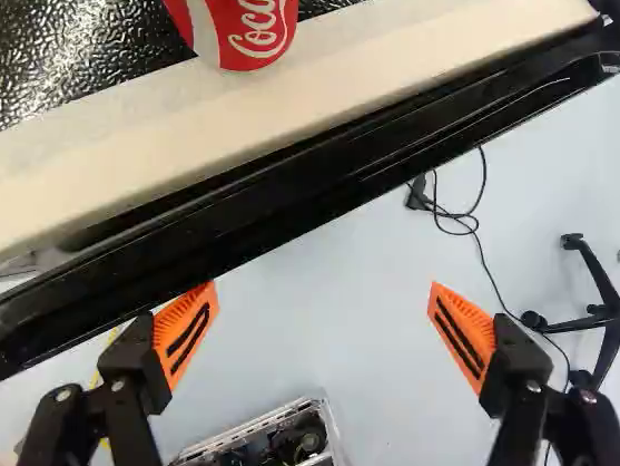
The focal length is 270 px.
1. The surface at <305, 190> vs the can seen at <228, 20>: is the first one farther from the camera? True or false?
True.
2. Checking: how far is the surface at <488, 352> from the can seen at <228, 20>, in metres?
Roughly 0.175 m.
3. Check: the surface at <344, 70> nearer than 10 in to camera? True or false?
True.
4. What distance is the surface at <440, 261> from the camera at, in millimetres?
The depth is 1010 mm.
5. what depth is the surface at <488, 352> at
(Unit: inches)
That's 4.5 in.
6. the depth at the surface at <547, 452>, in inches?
The camera is 42.6 in from the surface at <547, 452>.
